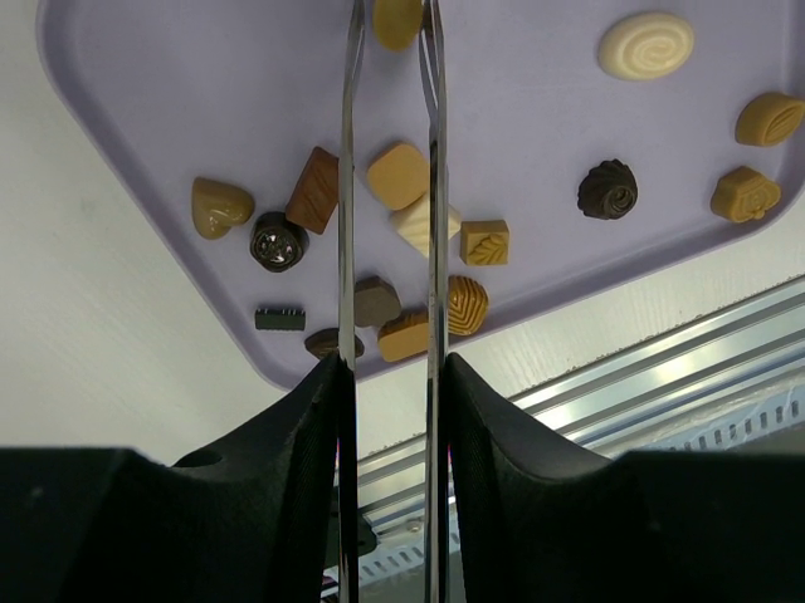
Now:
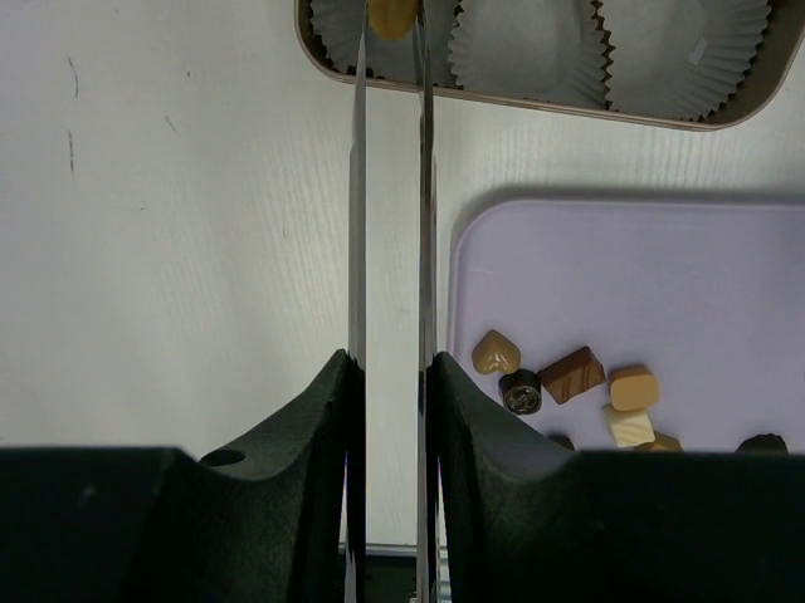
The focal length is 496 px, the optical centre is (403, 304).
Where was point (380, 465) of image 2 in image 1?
[208, 406]
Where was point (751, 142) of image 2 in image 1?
out of view
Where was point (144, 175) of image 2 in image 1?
out of view
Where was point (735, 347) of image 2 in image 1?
[488, 62]
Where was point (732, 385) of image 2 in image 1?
[519, 116]
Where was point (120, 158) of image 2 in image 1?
out of view
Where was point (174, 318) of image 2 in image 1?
out of view
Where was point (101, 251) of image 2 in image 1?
out of view
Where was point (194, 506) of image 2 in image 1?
on the gripper
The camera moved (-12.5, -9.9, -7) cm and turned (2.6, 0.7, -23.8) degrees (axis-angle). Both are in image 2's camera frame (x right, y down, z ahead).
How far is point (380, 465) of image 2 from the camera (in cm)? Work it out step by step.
Match in image 1: (208, 406)
Lens distortion: small
With the camera's turn undone = (208, 406) rotated by (-2.6, -0.7, 23.8) degrees = (170, 340)
Disparity in x = 170 - 380 = -210 px
Pixels from centre = 170 - 403 = -233 px
Depth = (focal length * move right - pixels from centre * move ahead) / disparity = (496 * (-12.5) - (-233) * (-7)) / (-210) = (-6200 - 1631) / (-210) = -7831 / (-210) = 37.3 cm
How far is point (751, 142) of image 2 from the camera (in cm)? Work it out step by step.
Match in image 1: out of view, so can't triangulate
Depth ≈ 24.1 cm
